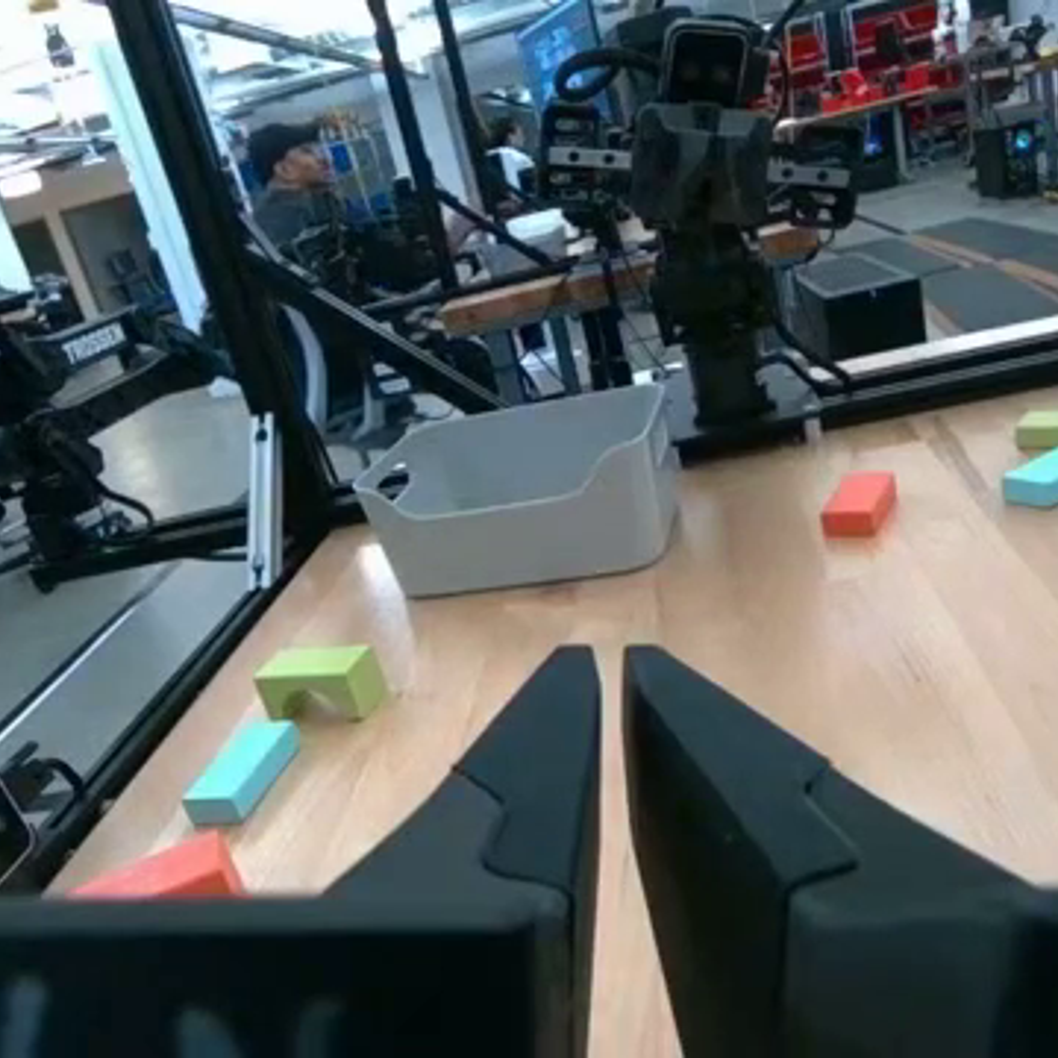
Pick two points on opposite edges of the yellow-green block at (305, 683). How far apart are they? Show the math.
Actual span ≈ 6.9 cm
Opposite edges: (257, 683), (386, 683)
Span in pixels = 386 - 257 = 129 px
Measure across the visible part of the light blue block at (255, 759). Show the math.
Actual span ≈ 6.2 cm
Opposite edges: (200, 824), (286, 724)
Span in pixels = sqrt((286 - 200)^2 + (824 - 724)^2) = 132 px
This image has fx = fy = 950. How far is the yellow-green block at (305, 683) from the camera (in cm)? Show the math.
Distance = focal length * actual span / span in pixels = 950 * 6.9 / 129 = 50.8 cm
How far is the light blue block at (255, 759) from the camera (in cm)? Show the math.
Distance = focal length * actual span / span in pixels = 950 * 6.2 / 132 = 44.6 cm
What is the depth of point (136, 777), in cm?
50.8
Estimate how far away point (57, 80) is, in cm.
475.9
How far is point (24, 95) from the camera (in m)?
4.708
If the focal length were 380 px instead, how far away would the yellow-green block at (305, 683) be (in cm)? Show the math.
Distance = focal length * actual span / span in pixels = 380 * 6.9 / 129 = 20.3 cm
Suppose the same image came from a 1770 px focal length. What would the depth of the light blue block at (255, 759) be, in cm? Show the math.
Distance = focal length * actual span / span in pixels = 1770 * 6.2 / 132 = 83.1 cm
